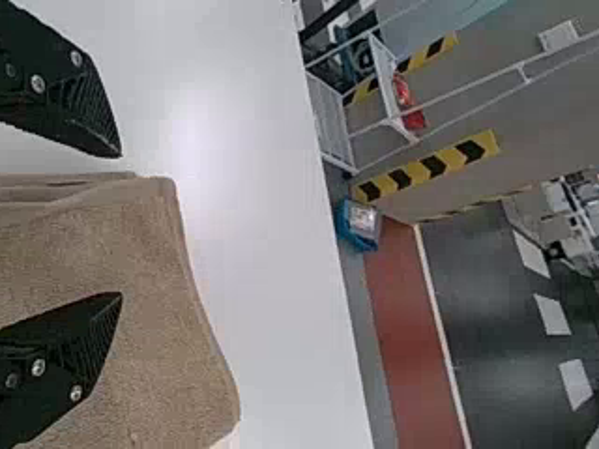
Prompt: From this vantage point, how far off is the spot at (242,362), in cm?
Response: 35.6 cm or so.

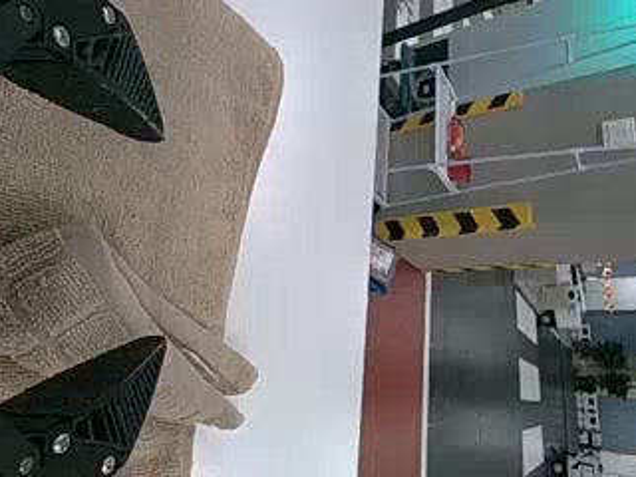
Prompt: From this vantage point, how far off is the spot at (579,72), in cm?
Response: 197.6 cm or so.

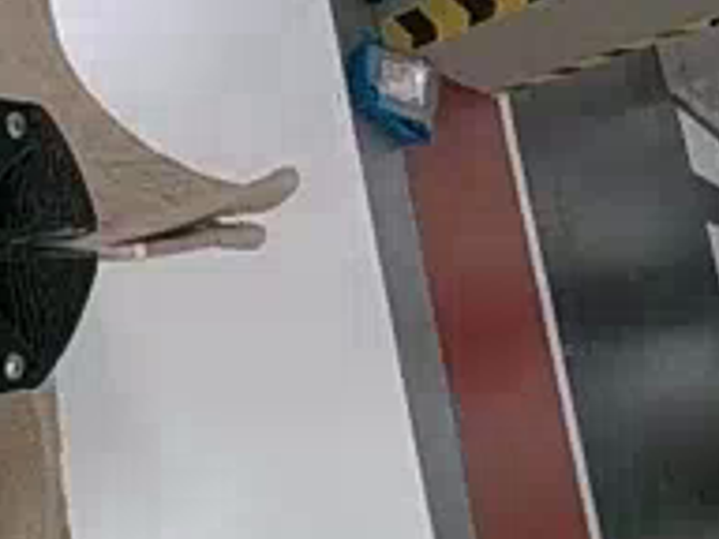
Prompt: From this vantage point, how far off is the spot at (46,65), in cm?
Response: 36.7 cm or so.

